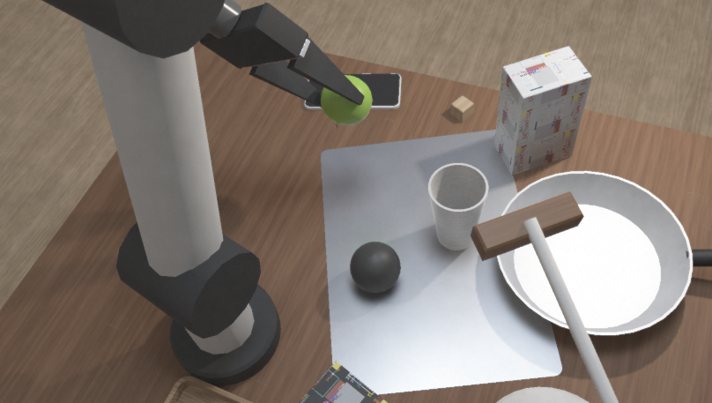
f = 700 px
Input: The box at x=540, y=109 is how far from the camera (m)? No need to be exact. Number only.
Output: 0.91
Input: Checking: how far is the cup at x=456, y=195 from my camera right now (m)? No need to be exact. Number only.
Output: 0.94
Input: So how far away from us is the pan at x=608, y=255 in this picture (m)? No need to be exact. Number only.
Output: 0.92
